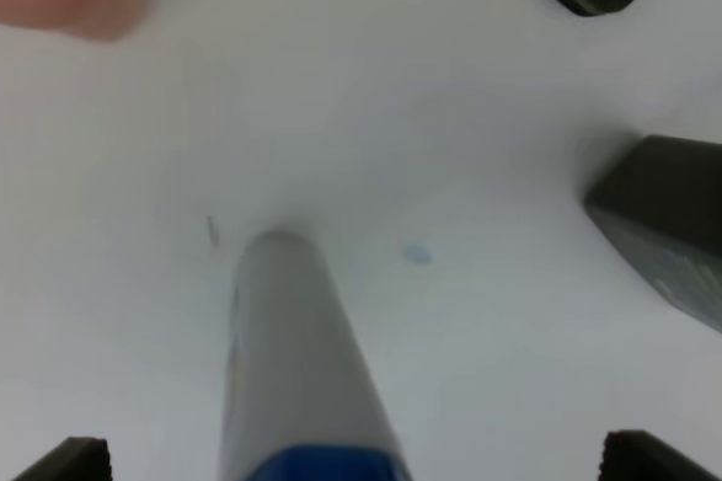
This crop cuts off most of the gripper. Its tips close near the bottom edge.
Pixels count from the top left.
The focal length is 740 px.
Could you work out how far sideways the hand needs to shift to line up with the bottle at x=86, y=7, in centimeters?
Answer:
left by 7.9
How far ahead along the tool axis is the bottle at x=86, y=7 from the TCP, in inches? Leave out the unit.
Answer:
5.6
